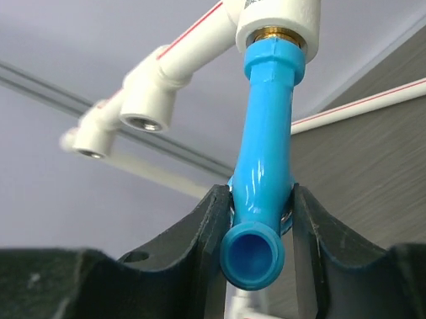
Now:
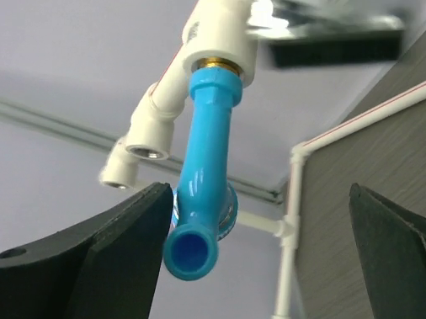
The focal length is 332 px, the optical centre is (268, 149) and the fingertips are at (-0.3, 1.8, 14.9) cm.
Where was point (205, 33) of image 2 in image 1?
out of view
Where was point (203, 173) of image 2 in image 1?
[264, 164]
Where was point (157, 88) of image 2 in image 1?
[168, 52]
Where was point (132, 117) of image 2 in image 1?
[126, 80]
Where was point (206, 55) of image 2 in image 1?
[271, 24]
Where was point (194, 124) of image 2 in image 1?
[251, 106]
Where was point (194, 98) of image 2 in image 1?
[249, 75]
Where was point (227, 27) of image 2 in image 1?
out of view
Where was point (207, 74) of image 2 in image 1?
[269, 47]
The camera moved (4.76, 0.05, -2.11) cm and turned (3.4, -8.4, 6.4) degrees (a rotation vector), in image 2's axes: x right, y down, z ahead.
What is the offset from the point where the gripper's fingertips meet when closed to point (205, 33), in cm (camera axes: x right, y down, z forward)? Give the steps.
In image 1: out of view, so can't triangulate
Estimated depth ≈ 16.3 cm
Right of the camera = (x − centre x) × depth / focal length = (205 − 268) × 16.3 / 332 = -3.1 cm
Down from the camera = (y − centre y) × depth / focal length = (33 − 149) × 16.3 / 332 = -5.7 cm
Offset = (right, down, depth) − fingertips = (-3.1, -5.7, 16.3) − (-0.3, 1.8, 14.9) = (-2.8, -7.5, 1.4) cm
Between the fingers? no
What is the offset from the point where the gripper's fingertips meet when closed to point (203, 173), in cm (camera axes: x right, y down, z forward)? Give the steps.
In image 1: (264, 164)
Lens distortion: small
Without the rotation = (264, 164) rotated by (-3.4, 8.4, -6.4) degrees = (316, 182)
Shift in x = 316 − 203 = 113 px
Pixels from centre = 316 − 268 = 48 px
Depth = (focal length × move right − pixels from centre × move ahead) / shift = (332 × 4.76 − 48 × (-2.11)) / 113 = (1580.32 − (-101.28)) / 113 = 1681.6 / 113 = 14.9 cm
Right of the camera = (x − centre x) × depth / focal length = (203 − 268) × 14.9 / 332 = -2.9 cm
Down from the camera = (y − centre y) × depth / focal length = (173 − 149) × 14.9 / 332 = 1.1 cm
Offset = (right, down, depth) − fingertips = (-2.9, 1.1, 14.9) − (-0.3, 1.8, 14.9) = (-2.6, -0.7, 0.0) cm
Between the fingers? maybe
